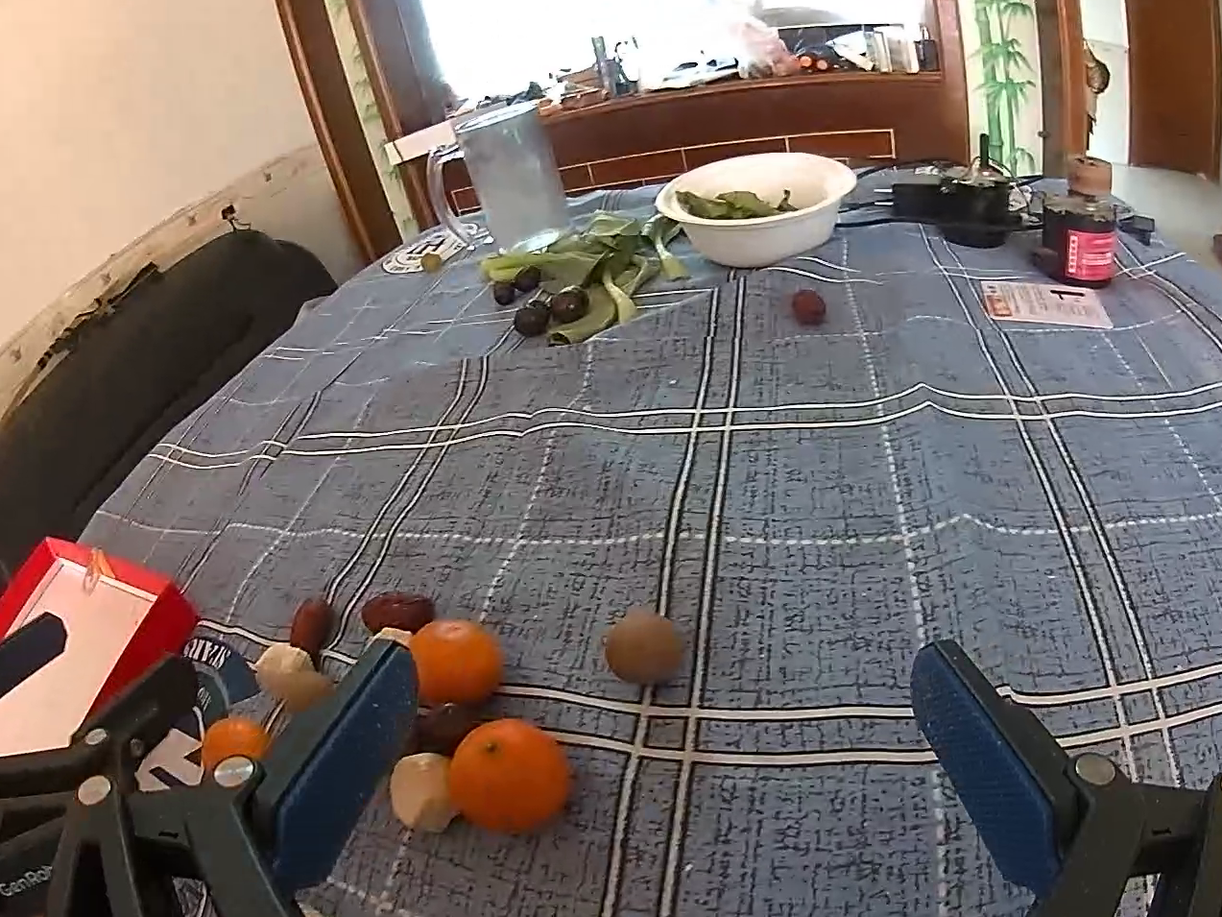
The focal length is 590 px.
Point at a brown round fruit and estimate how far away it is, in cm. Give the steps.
Pixel: (641, 644)
Endpoints: (610, 626), (676, 671)
Size in pixels = sqrt((676 - 610)**2 + (671 - 626)**2) = 80 px
Actual size ~ 2.4 cm
Depth = focal length * actual size / size in pixels = 590 * 2.4 / 80 = 17.7 cm
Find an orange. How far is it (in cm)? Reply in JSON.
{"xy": [510, 774], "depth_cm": 13.5}
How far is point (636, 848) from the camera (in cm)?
13.8
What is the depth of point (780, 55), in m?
0.870
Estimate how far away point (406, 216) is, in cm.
145.1
